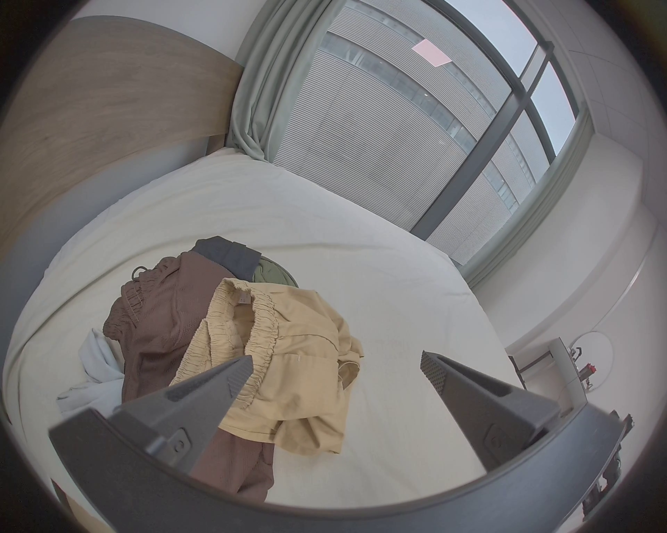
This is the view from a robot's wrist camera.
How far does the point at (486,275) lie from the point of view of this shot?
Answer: 1594 mm
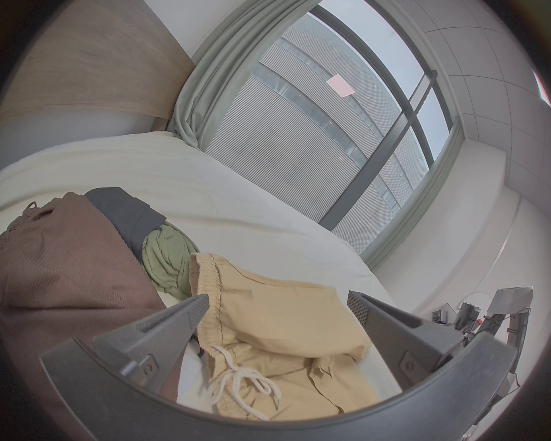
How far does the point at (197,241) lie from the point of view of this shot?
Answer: 289 mm
